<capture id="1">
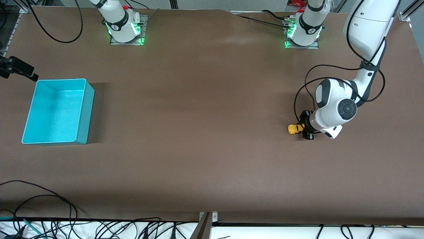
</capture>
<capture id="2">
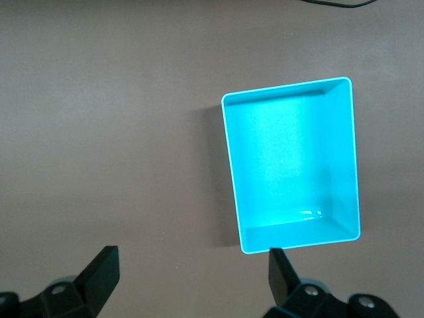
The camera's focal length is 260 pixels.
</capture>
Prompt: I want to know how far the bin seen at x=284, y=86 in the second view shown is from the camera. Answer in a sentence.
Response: That's 0.466 m.

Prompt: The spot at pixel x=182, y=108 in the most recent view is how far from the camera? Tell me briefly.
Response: Approximately 0.579 m.

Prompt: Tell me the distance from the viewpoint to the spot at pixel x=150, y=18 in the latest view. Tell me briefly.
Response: About 0.553 m.

